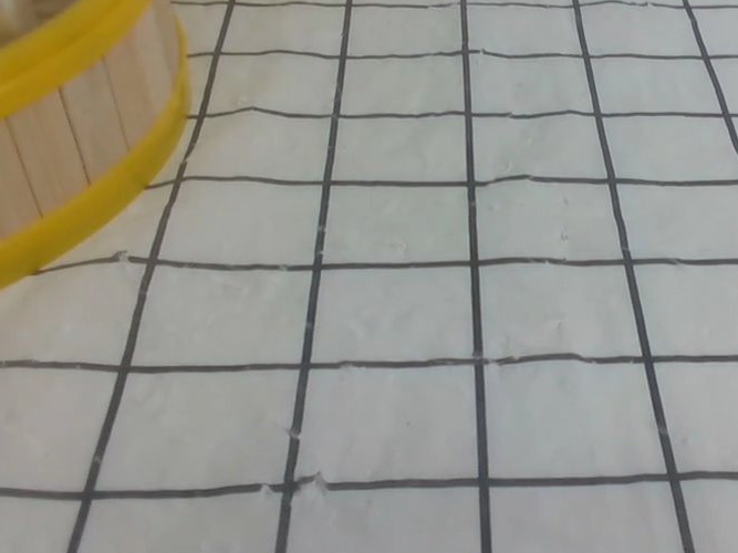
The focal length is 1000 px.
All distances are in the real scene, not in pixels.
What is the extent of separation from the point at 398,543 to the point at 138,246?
134 mm

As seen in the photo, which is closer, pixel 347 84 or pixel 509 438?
pixel 509 438

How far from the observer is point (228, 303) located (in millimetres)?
301

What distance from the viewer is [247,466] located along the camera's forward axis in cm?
25.9

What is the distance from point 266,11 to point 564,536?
26.7 cm

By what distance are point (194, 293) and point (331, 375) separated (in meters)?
0.053

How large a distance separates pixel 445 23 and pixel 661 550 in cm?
24.8

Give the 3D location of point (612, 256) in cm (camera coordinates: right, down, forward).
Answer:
(7.5, -0.6, 30.4)

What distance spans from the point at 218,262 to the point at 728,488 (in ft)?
0.534

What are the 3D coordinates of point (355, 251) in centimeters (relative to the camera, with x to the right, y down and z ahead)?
(-0.4, -0.8, 31.4)

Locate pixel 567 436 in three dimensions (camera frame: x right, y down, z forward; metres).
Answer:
(0.051, 0.042, 0.258)

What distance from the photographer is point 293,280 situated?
30.6 centimetres

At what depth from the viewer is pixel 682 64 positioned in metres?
0.380

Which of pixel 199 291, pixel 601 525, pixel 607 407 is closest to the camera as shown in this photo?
pixel 601 525

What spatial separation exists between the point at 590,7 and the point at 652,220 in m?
0.138

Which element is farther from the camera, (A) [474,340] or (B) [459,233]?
(B) [459,233]

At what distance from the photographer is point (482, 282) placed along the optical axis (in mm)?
300

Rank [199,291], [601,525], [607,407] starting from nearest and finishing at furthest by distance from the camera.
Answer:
[601,525] → [607,407] → [199,291]

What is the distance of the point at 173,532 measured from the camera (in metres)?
0.247

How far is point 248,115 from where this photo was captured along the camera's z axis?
1.210 feet

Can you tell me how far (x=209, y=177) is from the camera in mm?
344

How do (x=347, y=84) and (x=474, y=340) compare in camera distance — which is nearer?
(x=474, y=340)

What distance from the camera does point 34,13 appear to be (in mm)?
369
